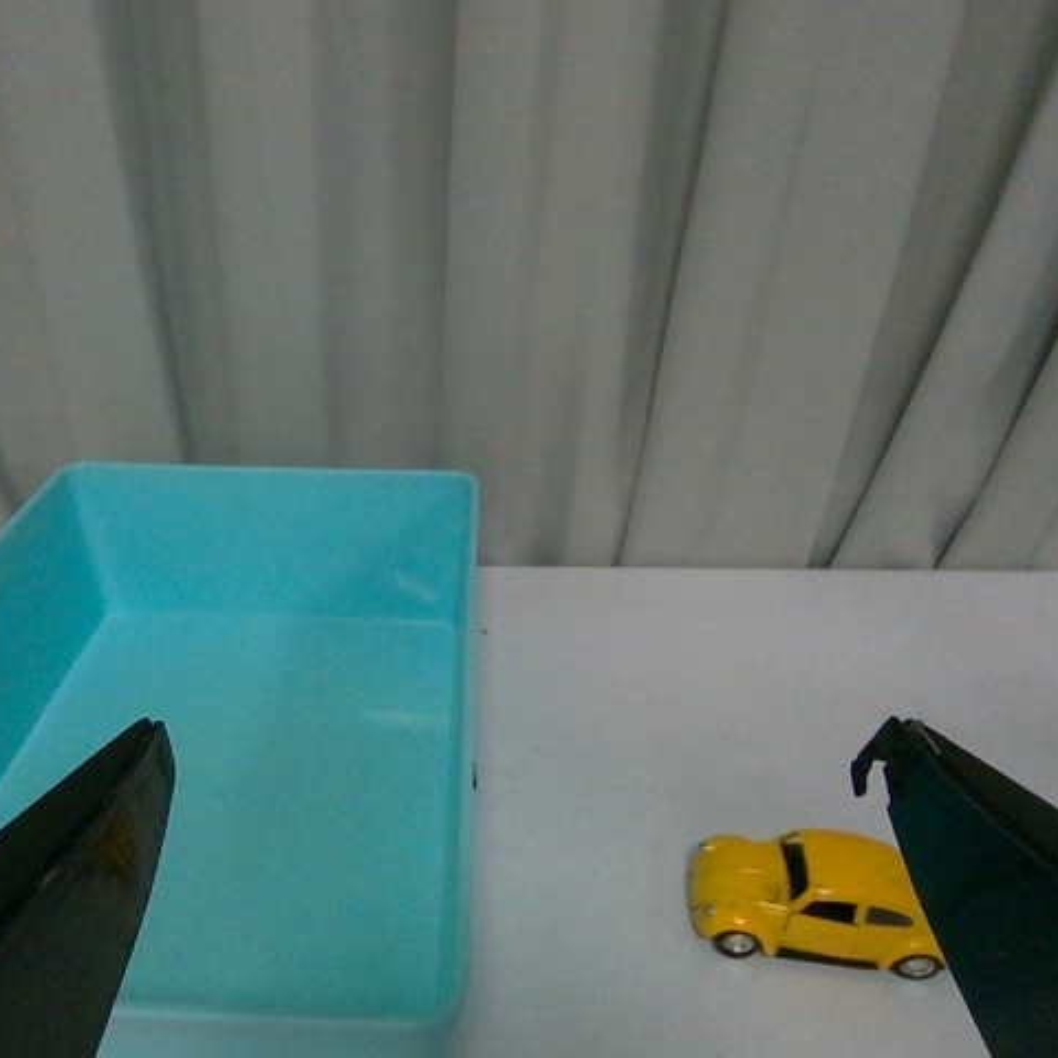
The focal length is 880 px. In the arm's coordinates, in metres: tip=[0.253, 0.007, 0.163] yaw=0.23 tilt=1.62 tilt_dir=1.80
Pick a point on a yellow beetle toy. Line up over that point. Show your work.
Yellow beetle toy: at (814, 898)
Going straight down, the gripper lands: below the image
Offset right in the image ≈ 0.142 m
Offset up in the image ≈ 0.154 m
Image right, in the arm's axes = (cos(yaw), sin(yaw)) = (cos(0.23), sin(0.23)) = (0.974, 0.228)
Image up, in the arm's axes = (-sin(yaw), cos(yaw)) = (-0.228, 0.974)
Move = offset right × image right + offset up × image up = 0.142 × (0.974, 0.228) + 0.154 × (-0.228, 0.974) = (0.103, 0.182) m
New position = tip + move = (0.253, 0.007) + (0.103, 0.182) = (0.356, 0.189) m
Length of the move = √(0.103² + 0.182²) = 0.209 m
Lined up before the move (within 0.02 m)? 0.209 ≥ 0.02, so no
